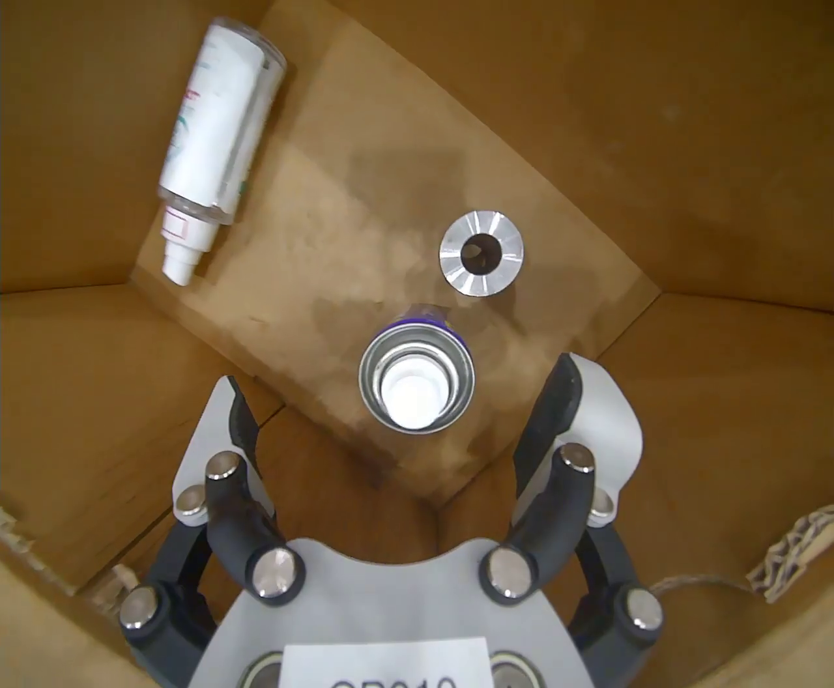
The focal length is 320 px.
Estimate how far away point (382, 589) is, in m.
0.056
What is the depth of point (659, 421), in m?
0.131
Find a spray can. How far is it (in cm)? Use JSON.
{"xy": [418, 366], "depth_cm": 10.9}
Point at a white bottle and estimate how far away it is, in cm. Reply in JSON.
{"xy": [238, 72], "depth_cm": 14.7}
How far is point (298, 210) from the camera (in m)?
0.196
